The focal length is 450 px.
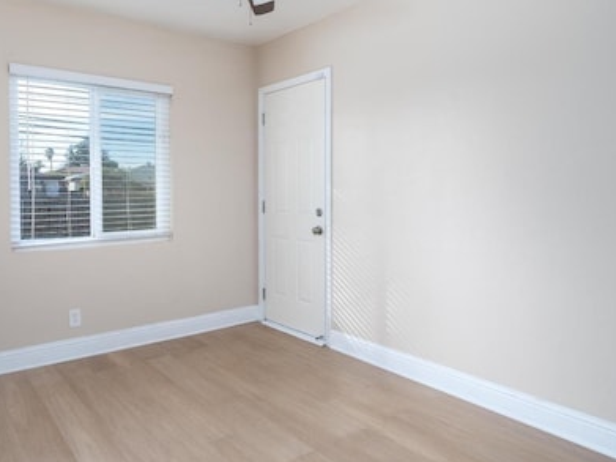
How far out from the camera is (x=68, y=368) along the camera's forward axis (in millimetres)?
3024

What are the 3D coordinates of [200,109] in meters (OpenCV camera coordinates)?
(-0.95, -1.07, 3.80)

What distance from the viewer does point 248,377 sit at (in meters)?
3.05

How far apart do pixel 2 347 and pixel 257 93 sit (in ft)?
9.61

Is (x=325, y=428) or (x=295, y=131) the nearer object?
(x=325, y=428)

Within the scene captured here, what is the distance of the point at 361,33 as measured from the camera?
3273 mm

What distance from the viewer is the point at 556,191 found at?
2.48 m

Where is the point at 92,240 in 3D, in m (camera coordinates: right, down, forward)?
(-1.65, 0.07, 3.27)

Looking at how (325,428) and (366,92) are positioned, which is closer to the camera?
(325,428)

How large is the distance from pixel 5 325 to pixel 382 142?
9.47 feet

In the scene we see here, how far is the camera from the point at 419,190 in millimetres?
3052

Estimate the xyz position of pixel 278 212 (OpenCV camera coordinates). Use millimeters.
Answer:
(-288, -179, 4088)

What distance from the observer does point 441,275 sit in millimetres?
2981

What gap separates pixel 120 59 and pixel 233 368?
2477 millimetres

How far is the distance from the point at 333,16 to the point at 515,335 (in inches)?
99.0

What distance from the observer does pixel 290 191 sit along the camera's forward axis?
395 centimetres

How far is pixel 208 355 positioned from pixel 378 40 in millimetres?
2598

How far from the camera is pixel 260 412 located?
2608 millimetres

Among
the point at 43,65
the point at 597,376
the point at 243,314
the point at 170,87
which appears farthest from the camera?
the point at 243,314

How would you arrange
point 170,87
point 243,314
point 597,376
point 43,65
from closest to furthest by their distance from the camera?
point 597,376
point 43,65
point 170,87
point 243,314

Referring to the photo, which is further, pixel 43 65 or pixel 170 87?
pixel 170 87

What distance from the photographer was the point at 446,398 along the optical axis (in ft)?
9.57

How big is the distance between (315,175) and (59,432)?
97.6 inches
